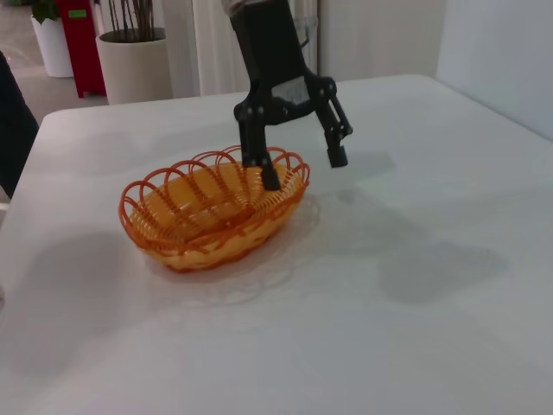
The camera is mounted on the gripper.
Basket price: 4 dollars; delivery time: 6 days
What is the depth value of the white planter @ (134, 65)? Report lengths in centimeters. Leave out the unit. 223.3
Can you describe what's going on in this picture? A black two-fingered gripper hovers by an empty orange-brown woven basket on a white table, with potted plants in the background.
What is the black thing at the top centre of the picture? A robot gripper
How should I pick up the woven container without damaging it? Grip it gently by its side or rim and avoid squeezing the thin loops too hard.
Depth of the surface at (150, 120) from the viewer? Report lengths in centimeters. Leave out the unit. 73.2
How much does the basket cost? 4 dollars
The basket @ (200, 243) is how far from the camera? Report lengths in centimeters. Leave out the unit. 38.2
